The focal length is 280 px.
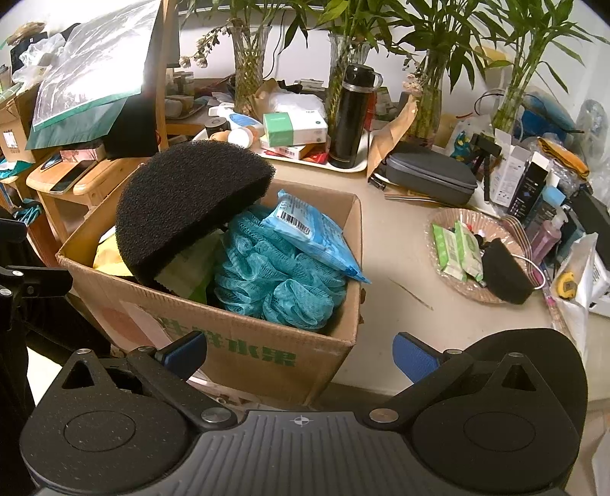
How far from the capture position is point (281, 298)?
0.20 m

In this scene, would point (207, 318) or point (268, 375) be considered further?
point (268, 375)

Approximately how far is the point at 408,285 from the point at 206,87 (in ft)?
4.07

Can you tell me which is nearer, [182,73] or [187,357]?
[187,357]

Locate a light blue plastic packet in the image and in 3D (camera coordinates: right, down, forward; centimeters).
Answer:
[313, 232], at (0.8, -2.2, 19.8)

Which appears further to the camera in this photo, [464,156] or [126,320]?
[464,156]

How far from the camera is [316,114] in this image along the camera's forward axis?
0.60 meters

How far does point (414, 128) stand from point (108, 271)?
0.74 meters

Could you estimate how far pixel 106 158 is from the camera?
643 millimetres

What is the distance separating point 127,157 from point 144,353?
2.710 ft

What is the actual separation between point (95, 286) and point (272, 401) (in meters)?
0.21

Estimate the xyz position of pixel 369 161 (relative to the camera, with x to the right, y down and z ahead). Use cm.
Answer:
(15.5, -23.8, 61.5)

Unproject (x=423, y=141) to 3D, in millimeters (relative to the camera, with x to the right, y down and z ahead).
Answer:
(326, -330, 664)

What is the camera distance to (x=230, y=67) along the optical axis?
42.58 inches

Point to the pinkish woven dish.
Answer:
(438,225)

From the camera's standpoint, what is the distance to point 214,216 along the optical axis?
19.4cm

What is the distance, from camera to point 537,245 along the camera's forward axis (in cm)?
46.3

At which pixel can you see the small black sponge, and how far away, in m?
(503,271), 0.399 m

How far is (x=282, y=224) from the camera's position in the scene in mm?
180

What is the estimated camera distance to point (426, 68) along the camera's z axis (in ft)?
1.80

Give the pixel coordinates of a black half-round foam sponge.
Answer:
[187, 206]

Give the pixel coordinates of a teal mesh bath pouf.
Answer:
(275, 278)
